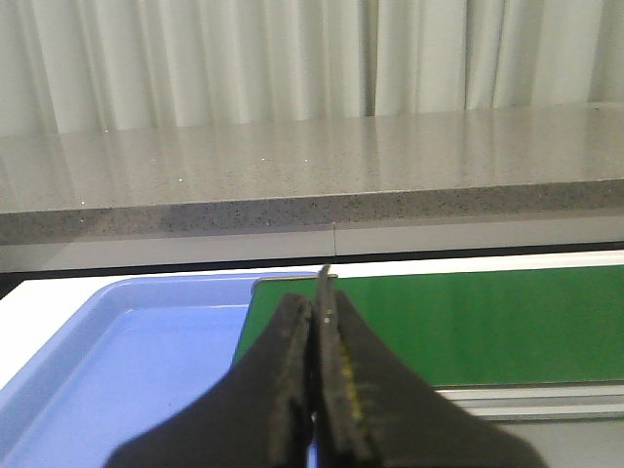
**Which one is farther, camera-wise: pixel x=251, y=315 or pixel x=436, y=424?**
pixel x=251, y=315

**how about pixel x=172, y=410, is it farther than 300 mm from the camera
(Y/N)**
Y

**Please report the distance between the lens and pixel x=424, y=55. Use mm. Number only.**
1063

**Depth ordering question: pixel x=365, y=362 in front of pixel x=352, y=291 relative to the camera? (Y/N)**
Y

**What depth would a depth sensor at the camera report for pixel x=438, y=62, in mm? Number only.**
1068

**In the actual world, pixel x=352, y=291 is how far from pixel x=436, y=424, in mm? Number only.**
364

